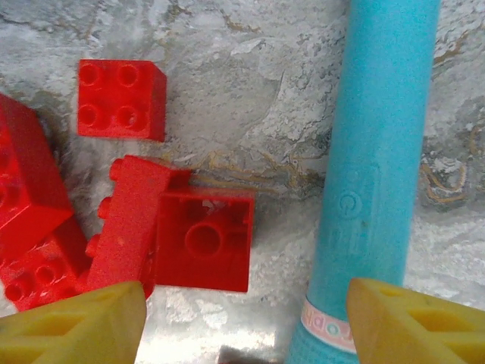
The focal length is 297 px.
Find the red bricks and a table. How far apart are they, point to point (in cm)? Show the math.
Red bricks: pixel (121, 99), depth ≈ 12.0 cm
Table: pixel (250, 84), depth ≈ 13.6 cm
Gap across the image ≈ 5.4 cm
Depth gap = 13.6 - 12.0 = 1.6 cm
Distance = √(gap across the image² + depth gap²) = √(5.4² + 1.6²) = 5.6 cm
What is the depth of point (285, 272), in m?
0.139
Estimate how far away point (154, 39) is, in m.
0.137
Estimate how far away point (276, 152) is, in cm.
13.7
